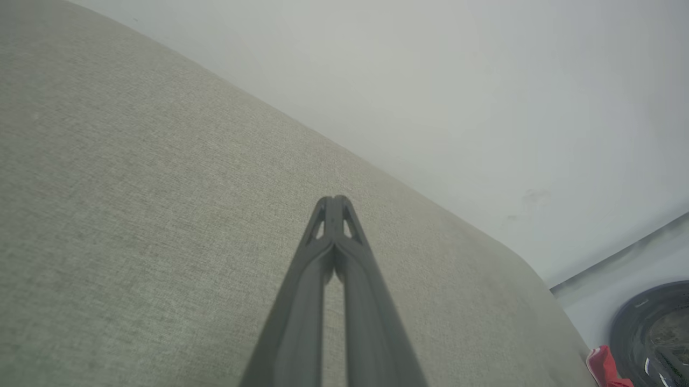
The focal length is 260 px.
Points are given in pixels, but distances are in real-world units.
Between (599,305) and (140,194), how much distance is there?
1.393 m

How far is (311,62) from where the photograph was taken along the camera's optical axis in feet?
1.868

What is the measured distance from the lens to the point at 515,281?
46.9 centimetres

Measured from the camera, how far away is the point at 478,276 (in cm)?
38.8

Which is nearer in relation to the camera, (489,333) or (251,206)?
(251,206)

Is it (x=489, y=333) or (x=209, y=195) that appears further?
(x=489, y=333)

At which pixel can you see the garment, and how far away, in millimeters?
[605,368], 396 millimeters

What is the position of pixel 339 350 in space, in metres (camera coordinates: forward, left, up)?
(0.189, 0.003, -0.121)

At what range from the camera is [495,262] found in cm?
47.1

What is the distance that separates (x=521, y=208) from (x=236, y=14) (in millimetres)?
930

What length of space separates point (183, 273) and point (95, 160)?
4.19 inches

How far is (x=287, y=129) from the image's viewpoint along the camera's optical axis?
382 millimetres

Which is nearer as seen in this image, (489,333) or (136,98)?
(136,98)

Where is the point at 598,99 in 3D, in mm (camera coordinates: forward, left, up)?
(627, -633, 210)

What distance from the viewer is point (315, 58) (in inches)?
22.22

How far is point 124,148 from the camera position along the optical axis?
0.200 m

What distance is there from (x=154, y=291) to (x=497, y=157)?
78.5 cm

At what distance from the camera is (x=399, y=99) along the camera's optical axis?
0.618 meters
